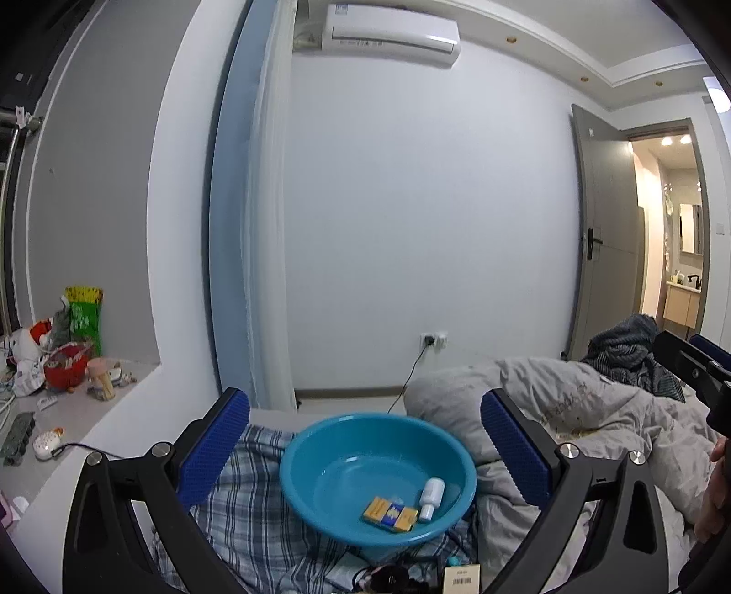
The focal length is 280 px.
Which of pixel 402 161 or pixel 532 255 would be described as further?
pixel 532 255

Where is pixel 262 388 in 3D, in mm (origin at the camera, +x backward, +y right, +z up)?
(-954, -374, -292)

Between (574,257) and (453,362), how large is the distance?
1.207 meters

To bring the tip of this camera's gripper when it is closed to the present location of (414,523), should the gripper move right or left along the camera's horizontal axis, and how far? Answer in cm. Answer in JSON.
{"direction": "right", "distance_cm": 8.6}

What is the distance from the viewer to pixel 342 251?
1447mm

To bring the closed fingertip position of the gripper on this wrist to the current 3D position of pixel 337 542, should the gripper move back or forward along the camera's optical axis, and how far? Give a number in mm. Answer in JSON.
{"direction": "forward", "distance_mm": 225}

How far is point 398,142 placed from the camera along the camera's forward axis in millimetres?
1334

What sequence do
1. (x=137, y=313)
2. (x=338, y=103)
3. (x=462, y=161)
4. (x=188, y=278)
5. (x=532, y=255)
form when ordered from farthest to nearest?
(x=532, y=255) > (x=462, y=161) > (x=338, y=103) > (x=188, y=278) > (x=137, y=313)

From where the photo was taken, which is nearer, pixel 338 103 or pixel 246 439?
pixel 246 439

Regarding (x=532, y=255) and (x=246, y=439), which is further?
(x=532, y=255)

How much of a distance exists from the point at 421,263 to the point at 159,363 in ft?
4.320

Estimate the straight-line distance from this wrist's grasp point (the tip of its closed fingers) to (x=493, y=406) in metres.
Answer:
0.060

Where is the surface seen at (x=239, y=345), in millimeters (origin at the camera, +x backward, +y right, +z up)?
(-866, -419, -122)

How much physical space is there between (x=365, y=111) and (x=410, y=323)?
123.3 cm

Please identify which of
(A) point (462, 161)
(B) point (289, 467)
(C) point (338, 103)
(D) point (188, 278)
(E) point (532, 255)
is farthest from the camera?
(E) point (532, 255)

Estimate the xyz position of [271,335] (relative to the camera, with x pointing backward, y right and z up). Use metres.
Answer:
(-0.922, -0.319, -0.091)

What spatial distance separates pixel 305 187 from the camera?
1.346m

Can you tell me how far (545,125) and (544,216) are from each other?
702mm

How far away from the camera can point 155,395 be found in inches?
20.00

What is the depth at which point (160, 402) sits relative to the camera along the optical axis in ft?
1.716

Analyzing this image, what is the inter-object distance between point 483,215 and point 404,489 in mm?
1483

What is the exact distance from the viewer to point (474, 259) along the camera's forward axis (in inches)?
60.48

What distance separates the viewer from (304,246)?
1.419m

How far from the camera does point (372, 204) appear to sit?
140.5 centimetres

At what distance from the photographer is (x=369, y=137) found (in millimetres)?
1313

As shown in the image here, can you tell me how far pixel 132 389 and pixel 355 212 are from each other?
4.165ft

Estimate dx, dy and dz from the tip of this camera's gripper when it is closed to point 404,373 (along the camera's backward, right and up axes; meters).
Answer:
(-1.523, 0.235, -0.357)
